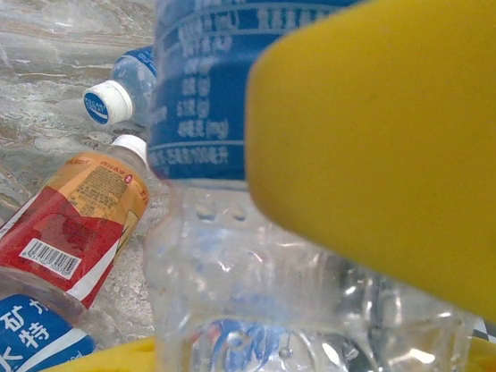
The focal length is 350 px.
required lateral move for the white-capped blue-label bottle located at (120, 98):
left
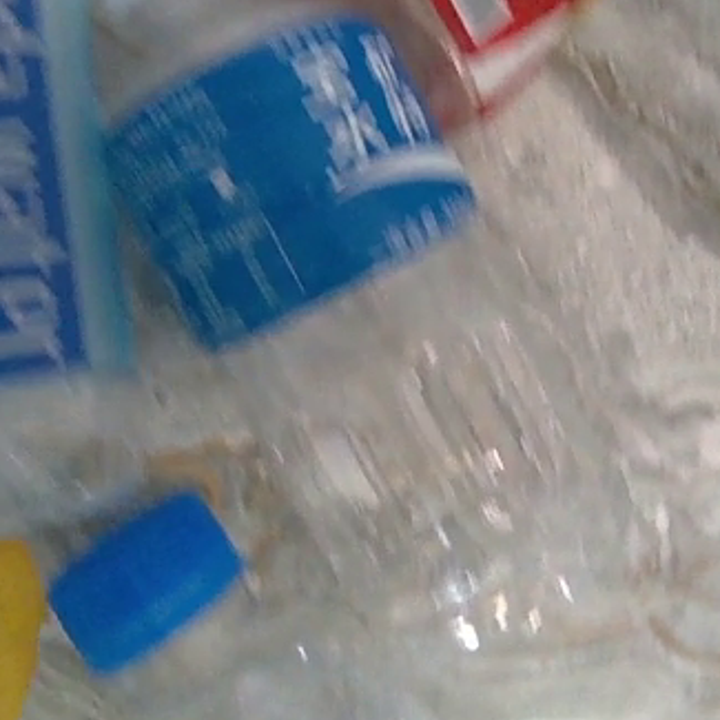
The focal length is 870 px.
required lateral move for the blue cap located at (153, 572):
left
